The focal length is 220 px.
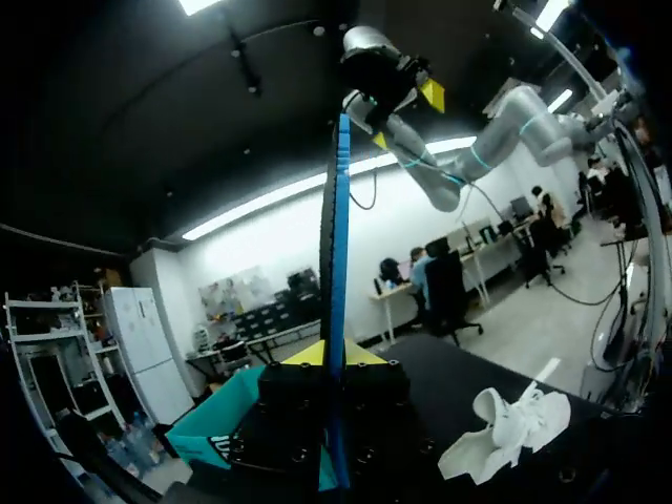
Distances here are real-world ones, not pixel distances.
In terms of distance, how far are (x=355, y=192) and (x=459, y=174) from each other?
9.395 ft

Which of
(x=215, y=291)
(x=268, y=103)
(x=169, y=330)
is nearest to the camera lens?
(x=268, y=103)

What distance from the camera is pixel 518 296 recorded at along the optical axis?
2152mm

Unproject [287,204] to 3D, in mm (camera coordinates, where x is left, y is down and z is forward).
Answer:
(765, -833, 3329)

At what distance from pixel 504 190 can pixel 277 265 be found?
14.450 feet

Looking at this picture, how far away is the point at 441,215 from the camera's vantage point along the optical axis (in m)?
3.27

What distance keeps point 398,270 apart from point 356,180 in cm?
154.9

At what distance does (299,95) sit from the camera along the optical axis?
2154 mm

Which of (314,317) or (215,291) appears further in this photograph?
(215,291)

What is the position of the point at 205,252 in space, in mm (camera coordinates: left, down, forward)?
(2210, -87, 3280)

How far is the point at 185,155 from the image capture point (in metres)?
2.24

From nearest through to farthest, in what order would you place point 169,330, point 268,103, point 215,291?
point 268,103, point 169,330, point 215,291

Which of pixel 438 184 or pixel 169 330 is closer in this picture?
pixel 438 184

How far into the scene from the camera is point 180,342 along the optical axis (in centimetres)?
254.9

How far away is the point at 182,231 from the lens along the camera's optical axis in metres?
2.71

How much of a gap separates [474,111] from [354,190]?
3056mm

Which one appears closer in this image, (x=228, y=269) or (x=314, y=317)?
(x=314, y=317)

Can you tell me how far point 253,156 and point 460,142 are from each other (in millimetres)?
3442

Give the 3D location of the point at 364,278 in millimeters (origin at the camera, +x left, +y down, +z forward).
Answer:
(-409, 303, 3160)

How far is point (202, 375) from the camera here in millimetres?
2690

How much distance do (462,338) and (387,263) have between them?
1512 mm

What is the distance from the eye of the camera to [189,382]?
235.5 centimetres

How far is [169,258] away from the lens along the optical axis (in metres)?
3.00
